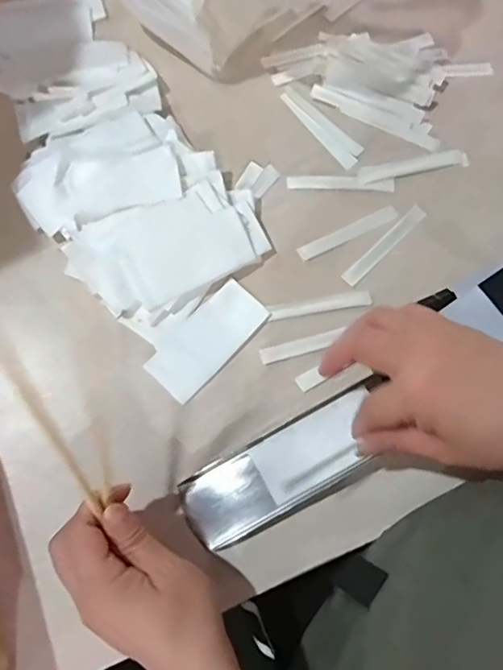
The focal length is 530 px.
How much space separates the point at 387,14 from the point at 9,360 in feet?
1.53

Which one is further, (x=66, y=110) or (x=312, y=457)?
(x=66, y=110)

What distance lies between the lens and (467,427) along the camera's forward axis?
11.41 inches

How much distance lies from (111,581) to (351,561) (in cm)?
17.0

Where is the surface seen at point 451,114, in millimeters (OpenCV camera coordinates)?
(175, -194, 462)

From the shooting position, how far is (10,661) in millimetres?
354

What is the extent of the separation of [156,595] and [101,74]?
0.41 metres

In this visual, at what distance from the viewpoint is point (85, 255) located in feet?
1.32

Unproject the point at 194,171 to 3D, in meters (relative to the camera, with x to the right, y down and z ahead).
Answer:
(-0.046, -0.132, 0.422)

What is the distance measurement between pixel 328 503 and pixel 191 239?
232mm

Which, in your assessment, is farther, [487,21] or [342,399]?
[487,21]

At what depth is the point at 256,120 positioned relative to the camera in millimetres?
466

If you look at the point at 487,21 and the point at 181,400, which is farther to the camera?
the point at 487,21

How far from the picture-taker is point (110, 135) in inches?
16.72

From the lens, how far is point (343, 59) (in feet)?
1.54

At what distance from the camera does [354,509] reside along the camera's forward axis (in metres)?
0.40

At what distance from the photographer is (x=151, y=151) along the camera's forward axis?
408mm

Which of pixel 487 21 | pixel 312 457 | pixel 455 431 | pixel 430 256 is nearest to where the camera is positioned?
pixel 455 431

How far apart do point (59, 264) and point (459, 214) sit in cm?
33.5

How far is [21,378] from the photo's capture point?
40.7cm

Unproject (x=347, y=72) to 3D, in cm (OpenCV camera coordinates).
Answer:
(8.5, -23.4, 46.7)

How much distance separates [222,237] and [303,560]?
0.25 metres

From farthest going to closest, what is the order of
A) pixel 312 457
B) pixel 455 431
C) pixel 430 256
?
1. pixel 430 256
2. pixel 312 457
3. pixel 455 431
